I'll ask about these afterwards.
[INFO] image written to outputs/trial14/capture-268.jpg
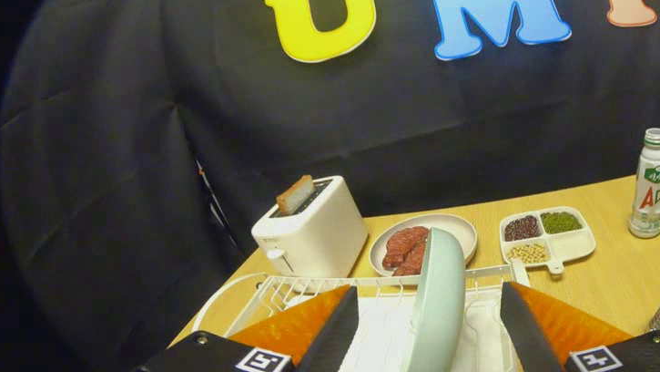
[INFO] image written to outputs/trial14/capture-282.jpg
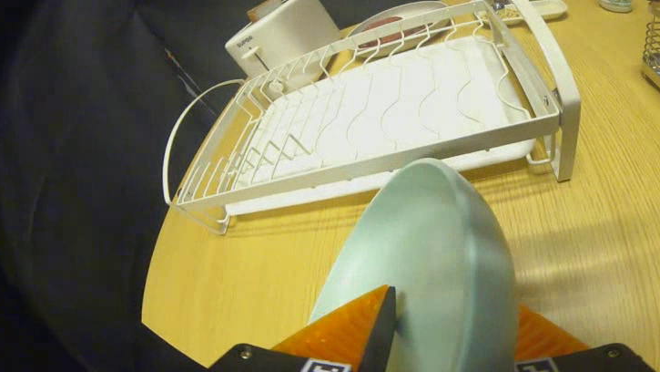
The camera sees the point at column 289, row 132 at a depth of 43 cm.
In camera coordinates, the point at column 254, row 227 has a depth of 37 cm.
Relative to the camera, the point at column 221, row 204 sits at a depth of 33 cm.
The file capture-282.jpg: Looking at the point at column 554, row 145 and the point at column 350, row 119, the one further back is the point at column 350, row 119.
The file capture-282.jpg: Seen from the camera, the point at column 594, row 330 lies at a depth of 11 cm.
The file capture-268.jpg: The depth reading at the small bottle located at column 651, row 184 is 24 cm.
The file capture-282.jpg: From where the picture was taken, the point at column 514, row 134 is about 16 cm away.
